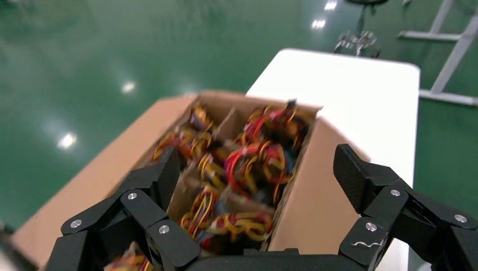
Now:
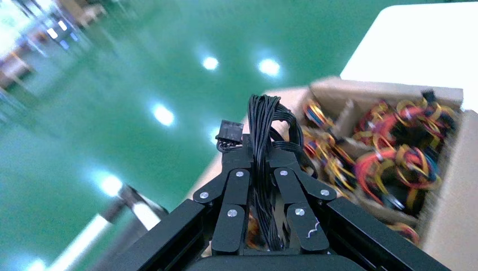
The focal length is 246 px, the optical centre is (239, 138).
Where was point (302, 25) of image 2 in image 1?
[221, 60]
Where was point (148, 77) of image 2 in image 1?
[47, 91]
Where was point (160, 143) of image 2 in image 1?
[52, 166]
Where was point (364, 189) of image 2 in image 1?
[233, 184]
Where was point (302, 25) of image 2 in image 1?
[221, 59]
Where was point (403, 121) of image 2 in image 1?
[267, 122]
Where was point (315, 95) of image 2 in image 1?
[202, 101]
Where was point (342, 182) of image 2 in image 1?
[211, 178]
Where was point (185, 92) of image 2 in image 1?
[92, 111]
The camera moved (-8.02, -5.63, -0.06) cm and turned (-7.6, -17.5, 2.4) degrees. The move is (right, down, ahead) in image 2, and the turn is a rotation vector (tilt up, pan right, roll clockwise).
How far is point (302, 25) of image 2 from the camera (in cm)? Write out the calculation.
Same point in image 1: (221, 60)
Lens distortion: small
Without the rotation = (221, 60) rotated by (7.6, 17.5, -2.4) degrees = (294, 19)
Parallax in x = 294 − 302 = -8 px, too small to triangulate
Depth ≈ 232.3 cm
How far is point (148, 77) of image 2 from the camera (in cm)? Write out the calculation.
Same point in image 1: (47, 91)
Lens distortion: small
Without the rotation = (47, 91) rotated by (7.6, 17.5, -2.4) degrees = (142, 72)
Parallax in x = 142 − 148 = -6 px, too small to triangulate
Depth ≈ 271.3 cm
